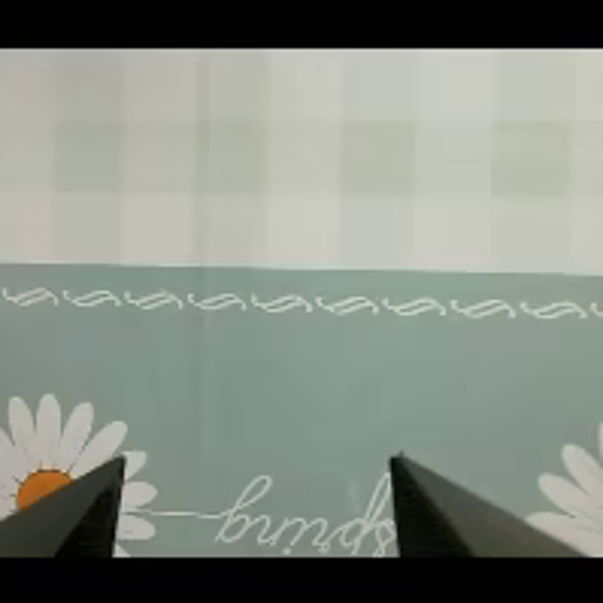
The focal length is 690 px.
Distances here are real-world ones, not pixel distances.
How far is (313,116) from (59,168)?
14.7 cm

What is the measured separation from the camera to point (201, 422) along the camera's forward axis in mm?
386

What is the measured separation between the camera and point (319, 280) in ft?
1.273

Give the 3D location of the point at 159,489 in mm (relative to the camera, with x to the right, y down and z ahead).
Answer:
(-81, 107, 385)

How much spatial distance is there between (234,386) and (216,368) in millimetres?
14

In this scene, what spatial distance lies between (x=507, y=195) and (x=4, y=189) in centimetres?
28.2

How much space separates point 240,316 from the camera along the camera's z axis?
1.272 ft

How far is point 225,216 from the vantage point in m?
0.391

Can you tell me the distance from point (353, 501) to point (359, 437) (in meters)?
0.035

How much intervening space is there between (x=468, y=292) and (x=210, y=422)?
15.9cm

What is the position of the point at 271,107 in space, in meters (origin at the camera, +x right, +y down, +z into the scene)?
(-0.017, -0.108, 0.393)

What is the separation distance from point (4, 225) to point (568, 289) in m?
0.316

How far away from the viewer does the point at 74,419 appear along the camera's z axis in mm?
386

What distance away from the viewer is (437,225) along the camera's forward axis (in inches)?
15.38

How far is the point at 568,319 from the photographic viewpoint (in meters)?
0.385

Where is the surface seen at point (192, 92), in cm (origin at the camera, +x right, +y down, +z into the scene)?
(-6.1, -11.7, 39.3)

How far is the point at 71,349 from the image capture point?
0.388 metres

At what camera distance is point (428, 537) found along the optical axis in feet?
0.547
